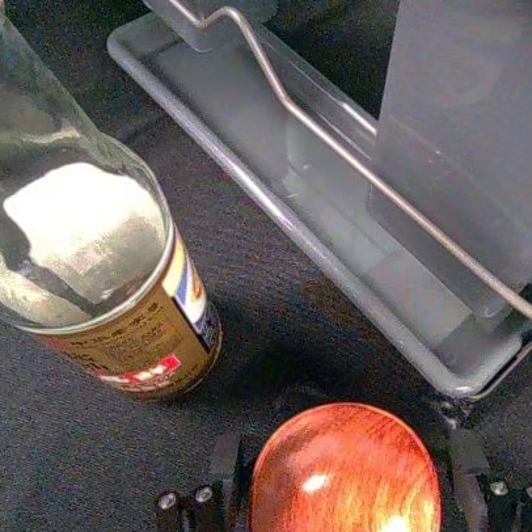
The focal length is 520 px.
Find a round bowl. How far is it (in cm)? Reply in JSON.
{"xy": [345, 486], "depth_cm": 16.0}
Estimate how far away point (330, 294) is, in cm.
21.2
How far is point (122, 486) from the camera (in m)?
0.179
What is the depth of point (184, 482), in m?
0.180
